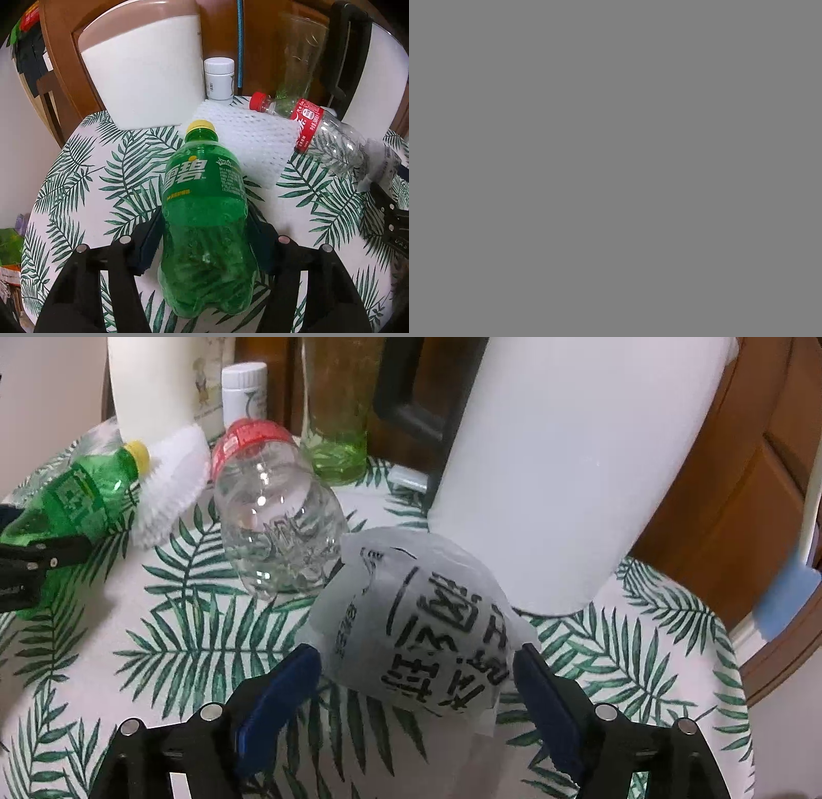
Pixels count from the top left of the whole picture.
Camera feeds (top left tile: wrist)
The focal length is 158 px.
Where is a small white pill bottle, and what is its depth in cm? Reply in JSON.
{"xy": [219, 79], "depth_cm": 19.5}
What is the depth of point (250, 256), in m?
0.080
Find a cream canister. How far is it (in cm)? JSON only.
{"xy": [143, 77], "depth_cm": 14.9}
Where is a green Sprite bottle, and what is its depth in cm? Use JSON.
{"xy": [204, 204], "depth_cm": 8.1}
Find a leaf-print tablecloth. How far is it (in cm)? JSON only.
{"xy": [90, 179], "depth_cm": 17.0}
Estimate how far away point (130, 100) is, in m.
0.173
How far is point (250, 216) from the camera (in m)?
0.095
